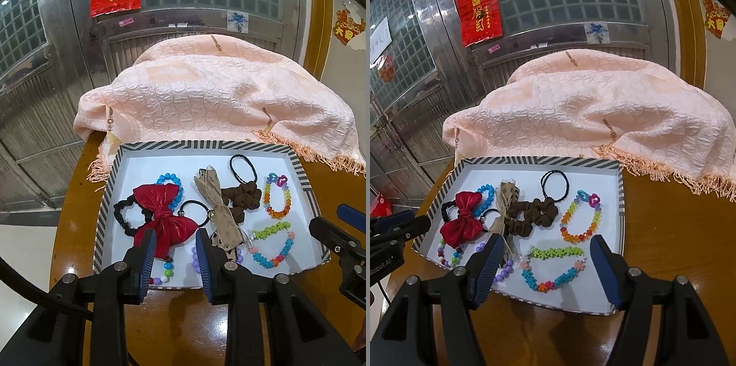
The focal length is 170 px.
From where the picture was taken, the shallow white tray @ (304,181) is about 25.1cm away.
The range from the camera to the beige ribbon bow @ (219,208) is 22.4cm.
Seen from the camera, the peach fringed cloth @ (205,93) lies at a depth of 28.9cm.
